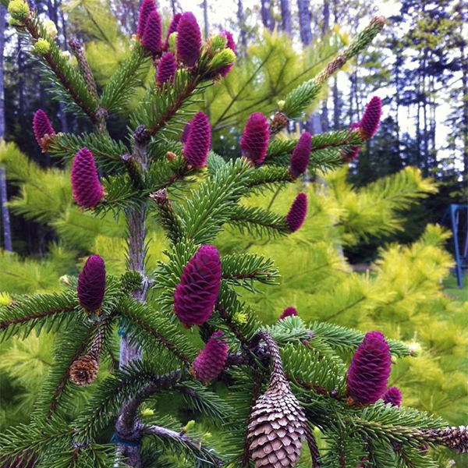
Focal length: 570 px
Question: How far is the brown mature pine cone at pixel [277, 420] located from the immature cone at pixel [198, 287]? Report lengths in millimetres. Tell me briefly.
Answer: Best guess: 98 millimeters.

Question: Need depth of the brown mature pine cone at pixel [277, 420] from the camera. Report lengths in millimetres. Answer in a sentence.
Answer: It's roughly 358 millimeters from the lens.

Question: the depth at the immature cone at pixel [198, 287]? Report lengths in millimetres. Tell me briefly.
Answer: Looks like 370 millimeters.

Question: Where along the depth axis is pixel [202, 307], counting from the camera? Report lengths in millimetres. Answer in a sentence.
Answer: It's about 375 millimeters away.

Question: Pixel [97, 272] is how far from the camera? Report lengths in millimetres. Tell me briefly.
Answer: Somewhere near 438 millimeters.

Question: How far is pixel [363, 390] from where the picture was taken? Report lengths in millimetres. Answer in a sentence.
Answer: It's about 376 millimeters away.

